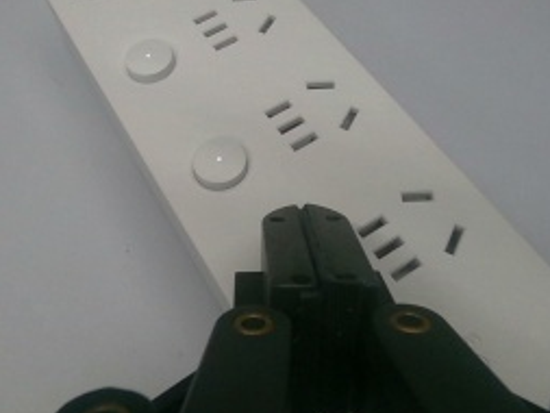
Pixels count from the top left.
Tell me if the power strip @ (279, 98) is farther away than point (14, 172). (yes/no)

No.

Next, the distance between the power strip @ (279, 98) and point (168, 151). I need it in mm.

Approximately 35 mm.

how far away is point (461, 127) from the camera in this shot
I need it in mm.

Approximately 169 mm.

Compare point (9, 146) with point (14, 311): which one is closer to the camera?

Point (14, 311).

